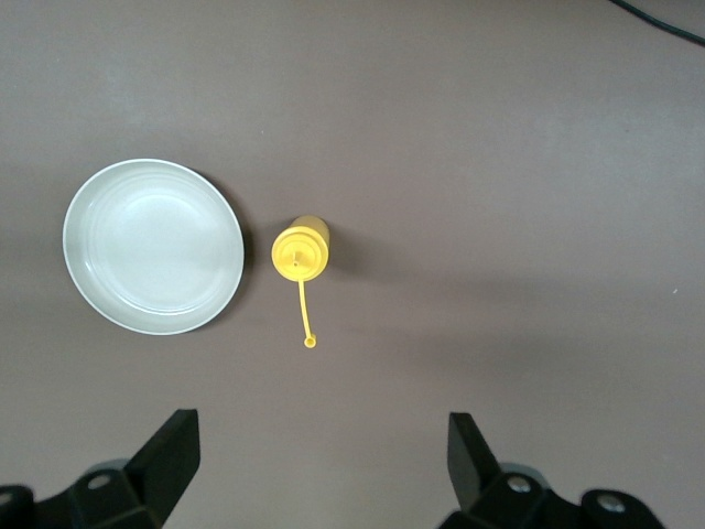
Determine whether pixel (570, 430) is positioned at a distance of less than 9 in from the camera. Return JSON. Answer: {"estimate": false}
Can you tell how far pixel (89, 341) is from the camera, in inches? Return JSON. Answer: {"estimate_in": 20.3}
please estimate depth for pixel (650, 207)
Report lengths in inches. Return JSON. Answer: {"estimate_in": 19.7}
